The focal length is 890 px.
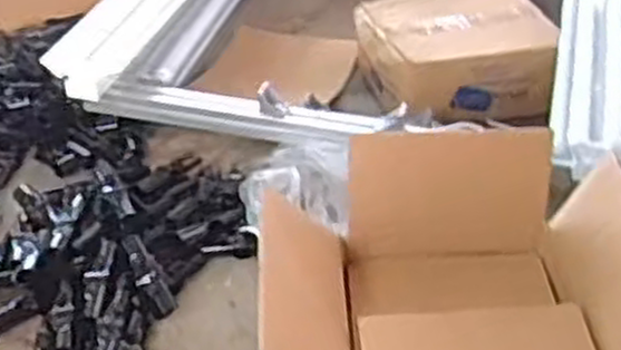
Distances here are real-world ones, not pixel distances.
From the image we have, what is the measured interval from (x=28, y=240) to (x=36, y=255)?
5.1 centimetres

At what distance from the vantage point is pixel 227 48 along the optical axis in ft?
6.728

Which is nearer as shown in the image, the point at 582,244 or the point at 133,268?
the point at 582,244

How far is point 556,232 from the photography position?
1200 millimetres

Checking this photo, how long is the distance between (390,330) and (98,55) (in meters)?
0.690

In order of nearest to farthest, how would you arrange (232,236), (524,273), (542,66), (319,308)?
(319,308)
(524,273)
(232,236)
(542,66)

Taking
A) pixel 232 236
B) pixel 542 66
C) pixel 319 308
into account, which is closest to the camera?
pixel 319 308

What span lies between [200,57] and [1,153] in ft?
1.416

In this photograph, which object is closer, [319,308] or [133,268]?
[319,308]

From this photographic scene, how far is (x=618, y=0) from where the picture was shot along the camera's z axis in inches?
67.81

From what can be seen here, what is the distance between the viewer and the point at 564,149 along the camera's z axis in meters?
1.294

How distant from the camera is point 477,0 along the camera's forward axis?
72.72 inches

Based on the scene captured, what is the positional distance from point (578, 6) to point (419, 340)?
2.805 feet

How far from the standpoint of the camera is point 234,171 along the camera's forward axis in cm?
148.2

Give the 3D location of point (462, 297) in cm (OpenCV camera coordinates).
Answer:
(20.6, 16.6, 120.3)

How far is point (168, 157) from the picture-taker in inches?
60.30

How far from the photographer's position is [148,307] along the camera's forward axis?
4.005 feet

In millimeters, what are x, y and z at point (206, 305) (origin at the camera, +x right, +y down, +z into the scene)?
(-146, 184, 1255)

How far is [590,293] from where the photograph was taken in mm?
1063

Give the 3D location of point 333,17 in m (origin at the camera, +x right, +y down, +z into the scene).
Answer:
(0.053, -0.354, 2.023)

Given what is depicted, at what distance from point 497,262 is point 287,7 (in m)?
1.127

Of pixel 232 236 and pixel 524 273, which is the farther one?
pixel 232 236

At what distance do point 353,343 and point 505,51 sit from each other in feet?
2.553
